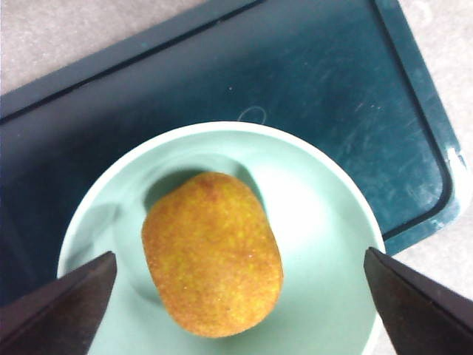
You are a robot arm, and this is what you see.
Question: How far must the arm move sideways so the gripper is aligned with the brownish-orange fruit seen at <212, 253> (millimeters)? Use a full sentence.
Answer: Centering the tool tip on the brownish-orange fruit seen at <212, 253> calls for a sideways translation of 13 mm left.

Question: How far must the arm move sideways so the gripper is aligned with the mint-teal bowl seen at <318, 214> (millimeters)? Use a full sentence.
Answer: Centering the tool tip on the mint-teal bowl seen at <318, 214> calls for a sideways translation of 37 mm right.

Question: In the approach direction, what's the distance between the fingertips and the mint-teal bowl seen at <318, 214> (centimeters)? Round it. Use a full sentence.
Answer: Projected onto the approach axis, the distance from the fingertips to the mint-teal bowl seen at <318, 214> comes to 4 cm.

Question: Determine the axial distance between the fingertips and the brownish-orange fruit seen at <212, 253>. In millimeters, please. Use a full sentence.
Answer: Projected onto the approach axis, the distance from the fingertips to the brownish-orange fruit seen at <212, 253> comes to 12 mm.

